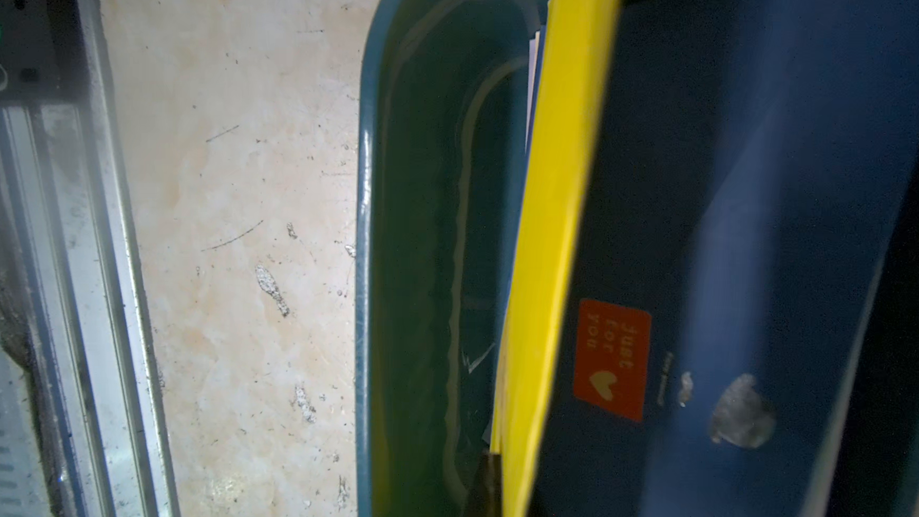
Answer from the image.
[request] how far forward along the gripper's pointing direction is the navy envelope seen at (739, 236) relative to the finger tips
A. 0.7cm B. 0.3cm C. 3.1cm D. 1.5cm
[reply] C
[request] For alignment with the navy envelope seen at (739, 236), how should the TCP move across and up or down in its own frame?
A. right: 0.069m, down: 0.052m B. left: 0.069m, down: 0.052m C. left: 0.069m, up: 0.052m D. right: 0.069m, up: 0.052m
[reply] D
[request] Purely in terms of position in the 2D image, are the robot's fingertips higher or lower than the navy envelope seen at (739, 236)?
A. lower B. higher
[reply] A
